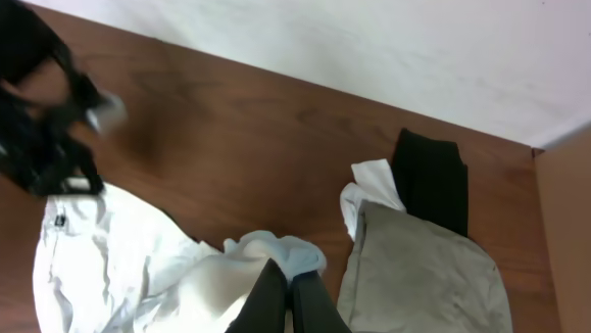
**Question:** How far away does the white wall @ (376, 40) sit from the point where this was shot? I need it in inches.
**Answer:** About 23.5 inches

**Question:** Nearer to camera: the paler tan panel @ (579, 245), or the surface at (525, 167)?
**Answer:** The paler tan panel @ (579, 245)

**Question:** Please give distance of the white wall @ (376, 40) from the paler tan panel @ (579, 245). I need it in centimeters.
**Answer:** About 53.6 centimeters

